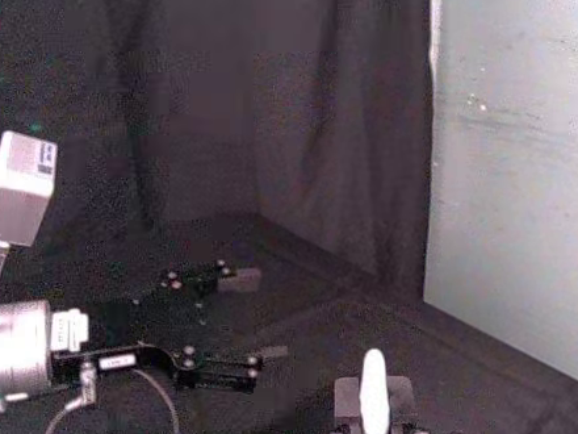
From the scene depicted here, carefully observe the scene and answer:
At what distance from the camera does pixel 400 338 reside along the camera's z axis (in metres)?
0.543

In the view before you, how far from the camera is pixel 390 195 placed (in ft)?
3.025

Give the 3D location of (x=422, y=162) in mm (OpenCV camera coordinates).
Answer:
(232, -95, 882)

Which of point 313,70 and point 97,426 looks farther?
point 313,70

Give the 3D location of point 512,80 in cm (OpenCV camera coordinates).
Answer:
(34.3, -20.8, 75.7)

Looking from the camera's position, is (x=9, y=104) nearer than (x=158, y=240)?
Yes

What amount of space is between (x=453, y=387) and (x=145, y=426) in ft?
0.896

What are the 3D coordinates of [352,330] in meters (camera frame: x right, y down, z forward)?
(0.070, 0.123, 0.562)

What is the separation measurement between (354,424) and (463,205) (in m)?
0.809

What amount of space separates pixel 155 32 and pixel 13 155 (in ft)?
1.748

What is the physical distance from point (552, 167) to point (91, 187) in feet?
2.227

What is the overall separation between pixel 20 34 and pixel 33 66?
3.9 cm

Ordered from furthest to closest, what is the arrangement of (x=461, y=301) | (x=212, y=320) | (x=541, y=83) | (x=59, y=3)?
(x=461, y=301), (x=541, y=83), (x=59, y=3), (x=212, y=320)

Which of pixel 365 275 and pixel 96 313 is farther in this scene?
pixel 365 275

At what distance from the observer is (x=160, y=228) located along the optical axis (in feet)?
2.781

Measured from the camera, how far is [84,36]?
27.15 inches

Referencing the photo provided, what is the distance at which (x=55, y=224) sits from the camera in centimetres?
76.6

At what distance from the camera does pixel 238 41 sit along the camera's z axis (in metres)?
0.786

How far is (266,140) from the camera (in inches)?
34.33

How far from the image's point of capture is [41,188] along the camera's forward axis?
0.253m

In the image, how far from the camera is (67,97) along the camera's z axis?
709 millimetres

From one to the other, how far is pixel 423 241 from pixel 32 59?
0.678m

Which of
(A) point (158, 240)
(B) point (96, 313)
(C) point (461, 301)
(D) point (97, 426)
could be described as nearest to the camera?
(B) point (96, 313)
